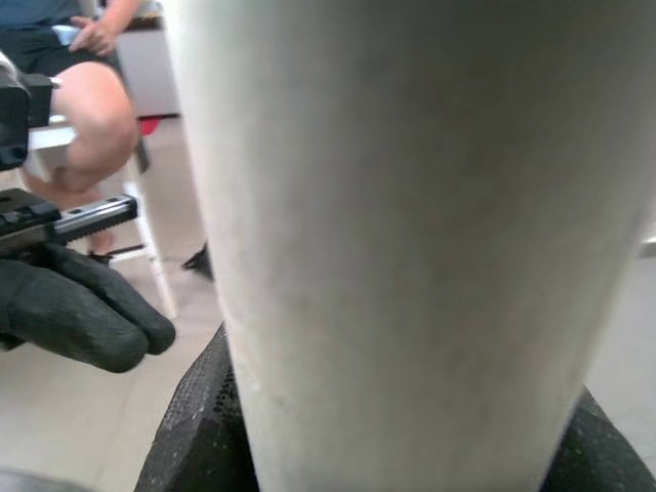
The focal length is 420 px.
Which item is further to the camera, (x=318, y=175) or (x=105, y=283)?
(x=105, y=283)

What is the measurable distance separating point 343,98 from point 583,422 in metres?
0.063

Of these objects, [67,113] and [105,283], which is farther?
[67,113]

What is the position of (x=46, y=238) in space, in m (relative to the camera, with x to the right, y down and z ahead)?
(-0.122, -0.002, 0.179)

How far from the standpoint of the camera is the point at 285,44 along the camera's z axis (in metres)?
0.044

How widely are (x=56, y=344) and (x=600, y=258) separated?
0.623 feet

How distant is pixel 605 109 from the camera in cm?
4.4

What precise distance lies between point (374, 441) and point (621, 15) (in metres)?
0.059

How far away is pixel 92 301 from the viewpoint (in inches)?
6.86

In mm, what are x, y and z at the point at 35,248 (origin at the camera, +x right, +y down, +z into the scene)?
(-125, 2, 176)

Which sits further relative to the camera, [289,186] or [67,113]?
[67,113]

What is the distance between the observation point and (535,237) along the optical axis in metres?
0.048

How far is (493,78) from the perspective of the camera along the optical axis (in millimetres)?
42

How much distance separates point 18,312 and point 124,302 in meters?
0.040

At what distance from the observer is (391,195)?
0.047m

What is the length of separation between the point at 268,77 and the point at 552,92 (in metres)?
0.030

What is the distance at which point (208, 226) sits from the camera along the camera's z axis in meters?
0.060

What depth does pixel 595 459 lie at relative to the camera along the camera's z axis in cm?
6.3

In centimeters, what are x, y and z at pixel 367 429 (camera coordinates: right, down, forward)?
(0.6, 2.7, 6.0)

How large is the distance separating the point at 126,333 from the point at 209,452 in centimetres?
13.5

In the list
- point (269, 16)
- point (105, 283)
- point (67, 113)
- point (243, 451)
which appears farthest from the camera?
point (67, 113)

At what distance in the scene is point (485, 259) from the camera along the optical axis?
4.9 centimetres

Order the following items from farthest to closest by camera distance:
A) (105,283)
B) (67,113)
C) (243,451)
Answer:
(67,113) → (105,283) → (243,451)
